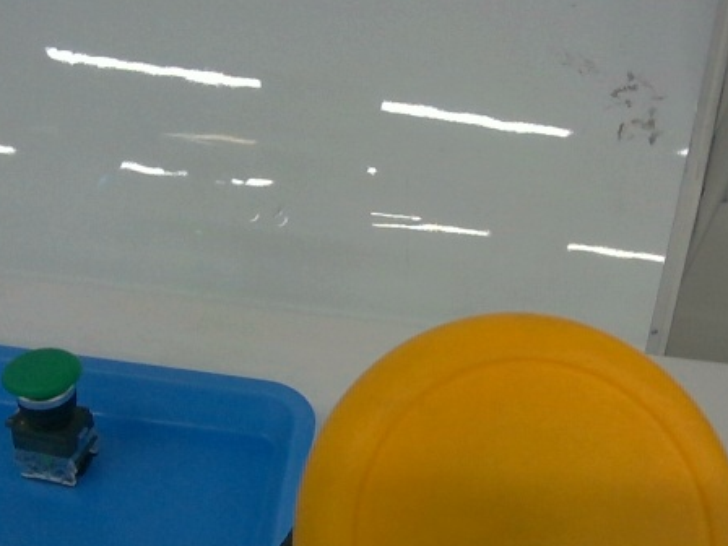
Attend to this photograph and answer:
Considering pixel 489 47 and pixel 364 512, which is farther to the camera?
pixel 489 47

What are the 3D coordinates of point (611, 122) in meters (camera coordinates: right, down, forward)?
(0.221, -0.133, 0.584)

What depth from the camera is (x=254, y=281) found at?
0.580 meters

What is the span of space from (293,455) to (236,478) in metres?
0.044

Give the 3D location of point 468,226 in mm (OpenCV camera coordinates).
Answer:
(94, -41, 583)

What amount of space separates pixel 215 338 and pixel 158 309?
0.201 feet

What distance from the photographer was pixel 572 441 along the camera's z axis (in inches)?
2.54

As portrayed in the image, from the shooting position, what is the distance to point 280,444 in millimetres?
418

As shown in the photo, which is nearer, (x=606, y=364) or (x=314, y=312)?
(x=606, y=364)

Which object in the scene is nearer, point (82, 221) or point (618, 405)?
point (618, 405)

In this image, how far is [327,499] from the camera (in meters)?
0.065

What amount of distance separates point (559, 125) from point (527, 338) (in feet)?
1.806

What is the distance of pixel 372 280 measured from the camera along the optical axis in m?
0.584

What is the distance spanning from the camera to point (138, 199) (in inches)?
22.31

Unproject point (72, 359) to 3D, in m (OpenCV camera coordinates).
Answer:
(-0.157, 0.047, 0.360)

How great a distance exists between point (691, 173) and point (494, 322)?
60.3 centimetres

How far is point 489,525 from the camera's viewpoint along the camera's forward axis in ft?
0.206

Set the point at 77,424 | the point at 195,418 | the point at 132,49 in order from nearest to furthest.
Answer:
the point at 77,424
the point at 195,418
the point at 132,49

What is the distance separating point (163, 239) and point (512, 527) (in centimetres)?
54.5

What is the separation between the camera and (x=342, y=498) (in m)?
0.065

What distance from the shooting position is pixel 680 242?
1.972ft

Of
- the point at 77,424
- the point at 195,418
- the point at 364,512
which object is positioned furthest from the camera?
the point at 195,418

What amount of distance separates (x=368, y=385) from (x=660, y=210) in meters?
0.597
